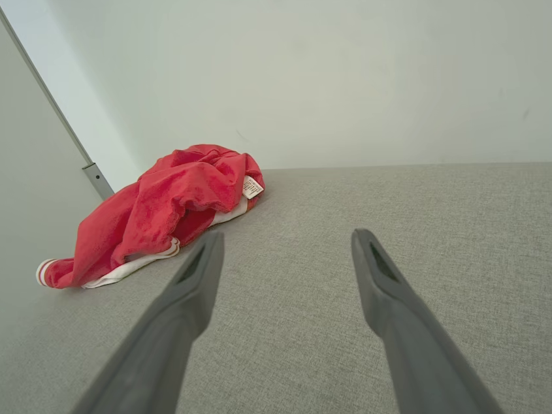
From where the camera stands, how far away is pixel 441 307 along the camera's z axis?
19.1 cm

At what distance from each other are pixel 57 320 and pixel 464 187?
468 millimetres

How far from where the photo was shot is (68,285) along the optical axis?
391mm

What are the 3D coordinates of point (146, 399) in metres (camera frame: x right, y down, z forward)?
(-0.025, 0.037, 0.060)

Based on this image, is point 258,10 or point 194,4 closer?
point 258,10

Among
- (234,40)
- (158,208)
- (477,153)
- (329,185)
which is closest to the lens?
(158,208)

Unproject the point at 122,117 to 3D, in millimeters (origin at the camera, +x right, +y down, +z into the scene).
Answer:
(-498, -290, 1104)

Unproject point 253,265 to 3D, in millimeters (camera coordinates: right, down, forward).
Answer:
(-21, 56, 307)

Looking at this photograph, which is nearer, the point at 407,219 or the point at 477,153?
the point at 407,219

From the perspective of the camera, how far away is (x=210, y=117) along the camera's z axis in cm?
86.0

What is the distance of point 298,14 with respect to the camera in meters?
0.596

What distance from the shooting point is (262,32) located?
0.654 meters

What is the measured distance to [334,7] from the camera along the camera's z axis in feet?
1.815

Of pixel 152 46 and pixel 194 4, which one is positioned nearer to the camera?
pixel 194 4

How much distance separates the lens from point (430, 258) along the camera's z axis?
232mm

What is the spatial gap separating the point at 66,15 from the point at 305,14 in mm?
818

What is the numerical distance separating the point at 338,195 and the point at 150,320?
1.046 ft

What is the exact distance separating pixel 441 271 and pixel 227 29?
67.3 centimetres

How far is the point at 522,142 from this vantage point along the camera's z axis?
474mm

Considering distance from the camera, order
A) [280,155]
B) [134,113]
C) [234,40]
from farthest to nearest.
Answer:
[134,113], [280,155], [234,40]

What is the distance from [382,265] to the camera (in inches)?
3.65

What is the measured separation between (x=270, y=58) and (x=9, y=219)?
0.885m

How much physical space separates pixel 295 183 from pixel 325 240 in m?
0.177
